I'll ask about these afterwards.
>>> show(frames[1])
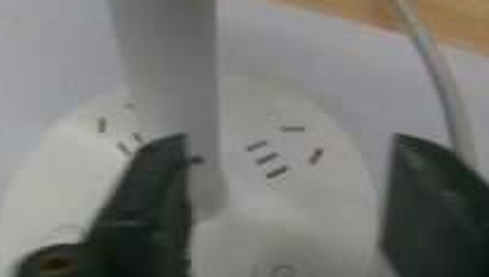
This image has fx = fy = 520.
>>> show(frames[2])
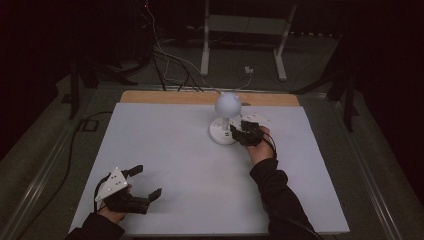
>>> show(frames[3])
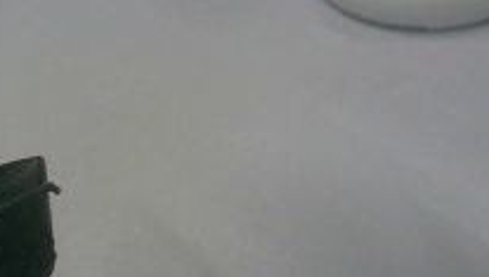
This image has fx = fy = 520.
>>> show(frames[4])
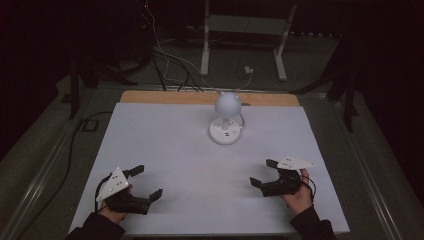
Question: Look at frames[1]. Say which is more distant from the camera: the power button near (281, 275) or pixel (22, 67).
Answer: pixel (22, 67)

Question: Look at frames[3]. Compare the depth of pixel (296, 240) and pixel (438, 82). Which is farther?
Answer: pixel (438, 82)

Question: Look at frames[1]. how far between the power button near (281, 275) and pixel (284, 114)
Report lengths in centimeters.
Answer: 6

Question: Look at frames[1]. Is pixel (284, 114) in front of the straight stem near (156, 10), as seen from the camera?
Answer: no

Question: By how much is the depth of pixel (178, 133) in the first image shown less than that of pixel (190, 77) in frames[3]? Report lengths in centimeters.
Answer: 13

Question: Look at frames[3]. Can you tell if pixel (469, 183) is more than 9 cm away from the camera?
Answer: yes

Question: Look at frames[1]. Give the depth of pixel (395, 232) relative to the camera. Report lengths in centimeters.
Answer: 9

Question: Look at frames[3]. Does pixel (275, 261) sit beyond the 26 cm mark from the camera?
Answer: no

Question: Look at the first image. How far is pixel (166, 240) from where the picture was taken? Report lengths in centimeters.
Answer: 8

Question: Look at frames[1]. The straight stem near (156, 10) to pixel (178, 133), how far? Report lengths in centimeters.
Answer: 3

